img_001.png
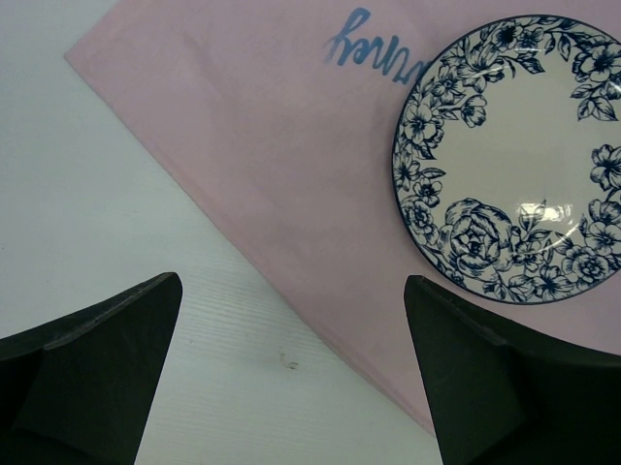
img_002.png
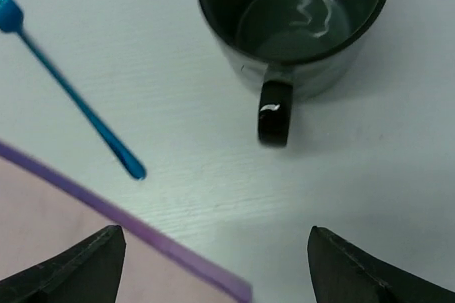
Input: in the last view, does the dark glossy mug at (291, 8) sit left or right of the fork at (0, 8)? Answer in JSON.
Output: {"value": "right"}
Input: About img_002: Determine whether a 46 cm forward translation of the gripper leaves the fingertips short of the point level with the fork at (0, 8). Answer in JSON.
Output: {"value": false}
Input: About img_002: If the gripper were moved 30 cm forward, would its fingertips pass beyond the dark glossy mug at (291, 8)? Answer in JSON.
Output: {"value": true}
